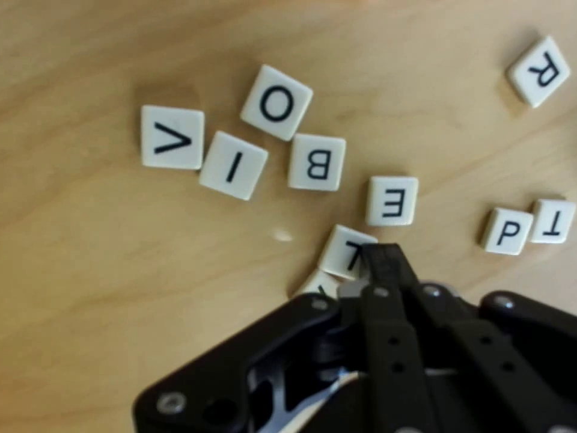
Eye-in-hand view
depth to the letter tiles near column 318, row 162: 15.2 cm.
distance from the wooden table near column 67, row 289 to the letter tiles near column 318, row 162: 9.6 cm.
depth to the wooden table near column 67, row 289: 15.3 cm.
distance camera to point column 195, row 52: 13.5 cm.
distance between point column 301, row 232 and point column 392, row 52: 7.1 cm.
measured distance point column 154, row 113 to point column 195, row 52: 2.2 cm.
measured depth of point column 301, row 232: 16.5 cm.
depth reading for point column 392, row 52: 14.8 cm.
